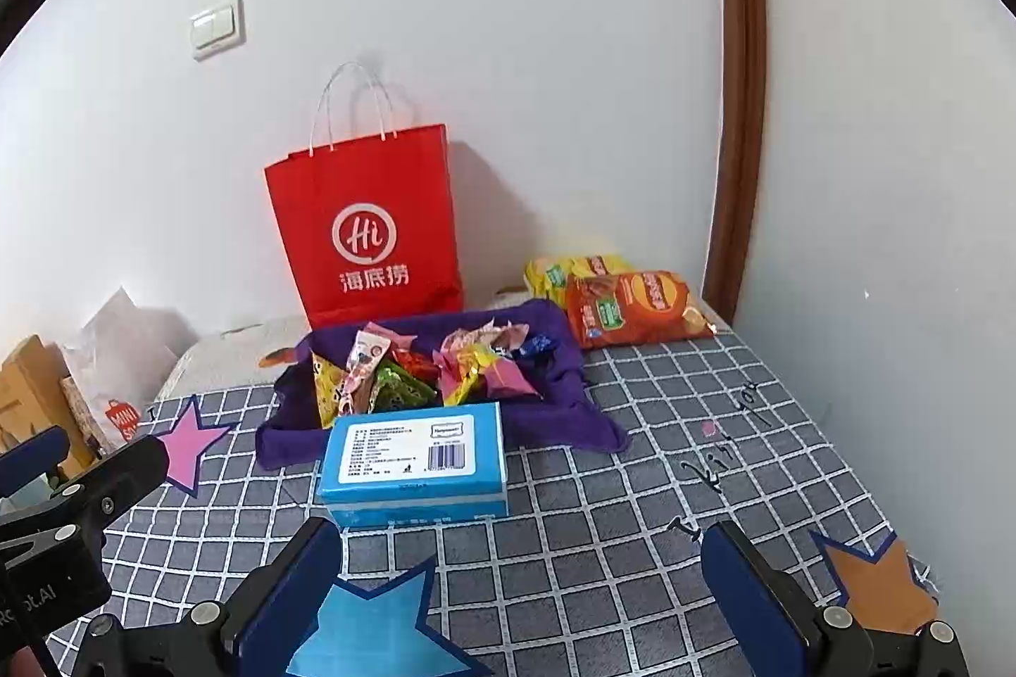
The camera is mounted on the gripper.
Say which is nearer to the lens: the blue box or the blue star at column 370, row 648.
The blue star is closer to the camera.
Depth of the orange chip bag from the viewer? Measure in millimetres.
536 mm or so.
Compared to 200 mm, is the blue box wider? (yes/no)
No.
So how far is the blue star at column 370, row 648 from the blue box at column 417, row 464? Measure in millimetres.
About 151 mm apart.
